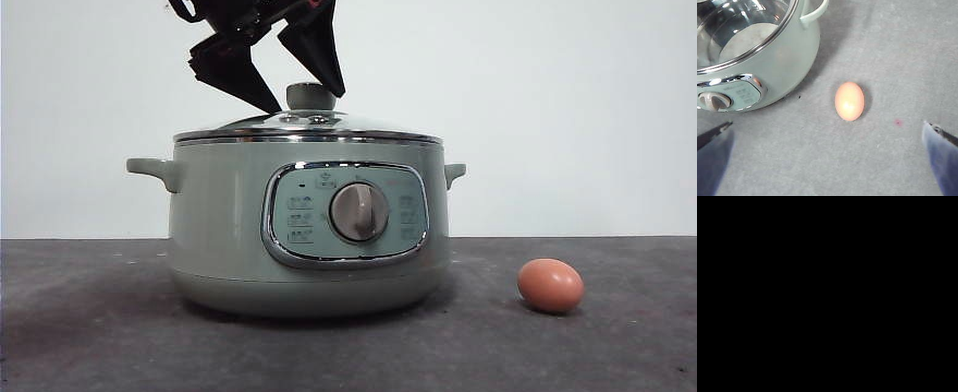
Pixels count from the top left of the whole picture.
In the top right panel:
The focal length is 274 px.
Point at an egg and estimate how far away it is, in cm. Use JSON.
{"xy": [849, 100], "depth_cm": 38.5}
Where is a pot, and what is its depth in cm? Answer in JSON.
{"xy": [758, 61], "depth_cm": 34.0}
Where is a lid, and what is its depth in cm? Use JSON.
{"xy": [721, 3], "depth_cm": 45.2}
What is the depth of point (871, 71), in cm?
44.3
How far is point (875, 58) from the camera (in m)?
0.45
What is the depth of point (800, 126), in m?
0.42
